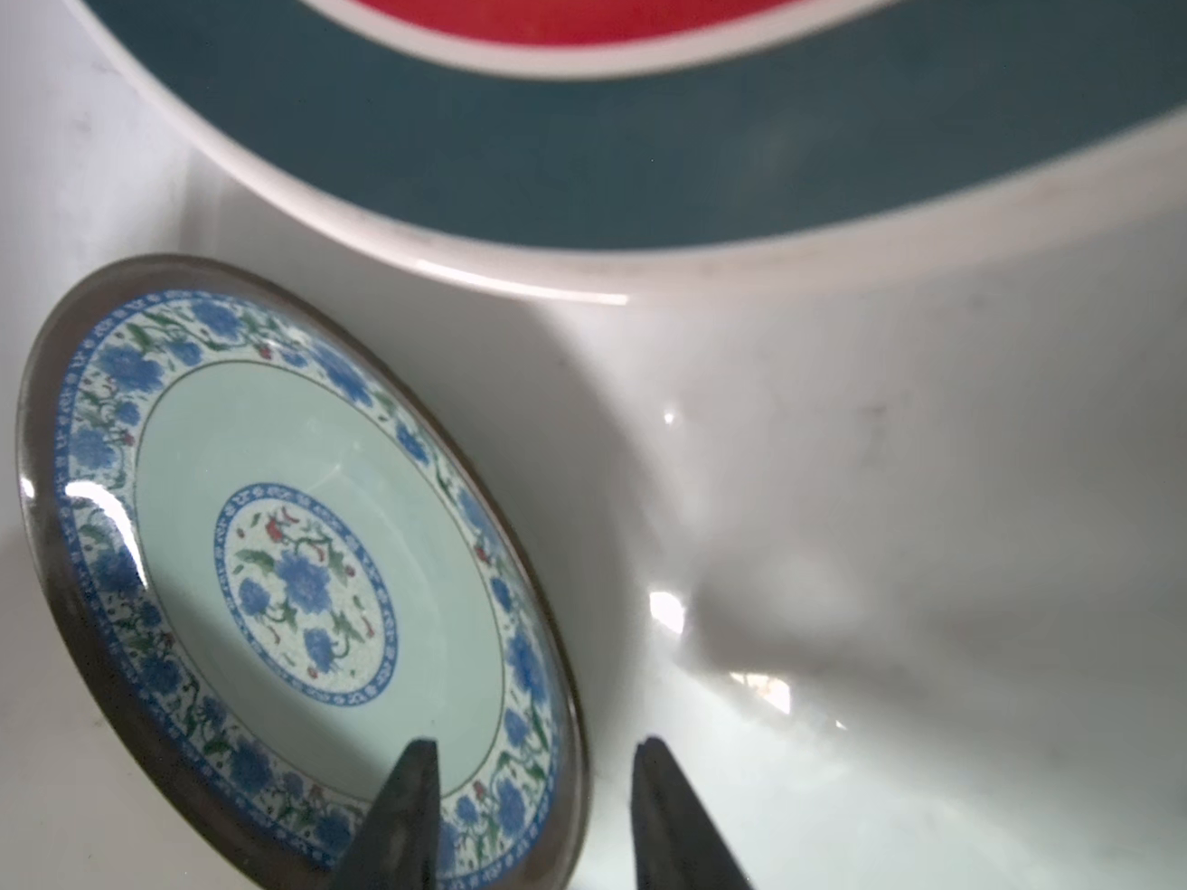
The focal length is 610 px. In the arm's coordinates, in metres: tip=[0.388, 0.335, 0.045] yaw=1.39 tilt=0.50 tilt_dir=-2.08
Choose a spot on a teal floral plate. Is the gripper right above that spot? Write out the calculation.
Teal floral plate: at (283, 563)
Where the gripper would land: (560, 716)
Offset right in the picture ≈ -0.074 m
Offset up in the picture ≈ 0.004 m
Picture right, in the arm's axes = (cos(yaw), sin(yaw)) = (cos(1.39), sin(1.39)) = (0.180, 0.984)
Picture up, in the arm's axes = (-sin(yaw), cos(yaw)) = (-0.984, 0.180)
Move = offset right × picture right + offset up × picture up = -0.074 × (0.180, 0.984) + 0.004 × (-0.984, 0.180) = (-0.017, -0.072) m
Goal = tip + move = (0.388, 0.335) + (-0.017, -0.072) = (0.371, 0.263) m
Distance to move = √((-0.017)² + (-0.072)²) = 0.074 m
Lined up (within 0.02 m)? 0.074 ≥ 0.02, so no
